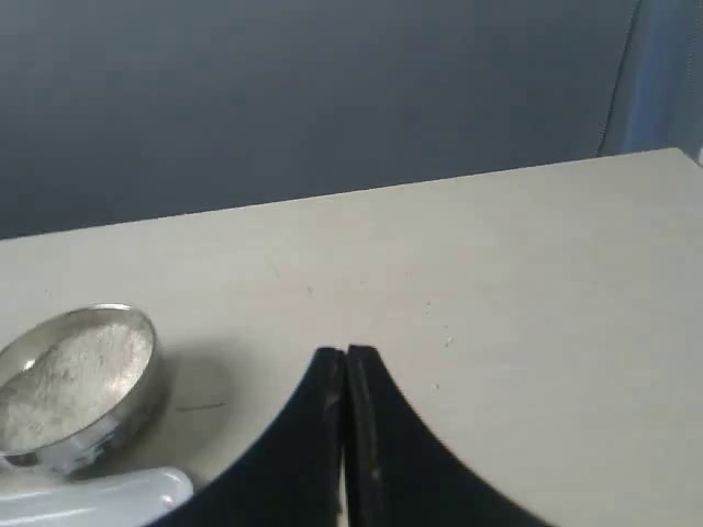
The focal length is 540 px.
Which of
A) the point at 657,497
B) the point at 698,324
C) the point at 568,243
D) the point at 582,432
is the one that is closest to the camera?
the point at 657,497

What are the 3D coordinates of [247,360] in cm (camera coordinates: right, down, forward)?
(-8.9, 10.5, 47.4)

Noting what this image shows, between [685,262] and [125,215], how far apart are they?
82.0 cm

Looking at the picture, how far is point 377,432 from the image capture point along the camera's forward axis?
82 mm

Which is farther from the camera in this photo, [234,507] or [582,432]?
[582,432]

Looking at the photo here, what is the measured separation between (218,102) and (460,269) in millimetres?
496

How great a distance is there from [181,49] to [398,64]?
319 mm

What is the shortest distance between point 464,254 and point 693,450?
0.255 meters

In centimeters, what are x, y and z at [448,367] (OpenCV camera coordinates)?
(8.0, 10.2, 43.8)

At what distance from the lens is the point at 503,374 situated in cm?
42.4

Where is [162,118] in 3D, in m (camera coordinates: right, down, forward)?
(-0.290, -0.190, 0.840)

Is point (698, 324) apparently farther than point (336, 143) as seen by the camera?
No

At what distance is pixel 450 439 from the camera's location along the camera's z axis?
0.386 metres

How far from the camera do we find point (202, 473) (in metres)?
0.393

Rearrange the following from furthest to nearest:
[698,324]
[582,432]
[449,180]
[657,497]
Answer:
[449,180] → [698,324] → [582,432] → [657,497]

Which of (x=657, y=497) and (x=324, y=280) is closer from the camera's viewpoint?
(x=657, y=497)

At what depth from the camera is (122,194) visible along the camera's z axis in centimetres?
91.2

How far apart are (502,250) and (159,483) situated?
0.366 m

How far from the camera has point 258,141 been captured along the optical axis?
0.876 metres

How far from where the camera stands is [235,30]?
77.8cm

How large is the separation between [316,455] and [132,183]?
90.8 cm

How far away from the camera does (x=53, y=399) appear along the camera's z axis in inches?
16.89

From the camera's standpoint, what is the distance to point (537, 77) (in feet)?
2.847
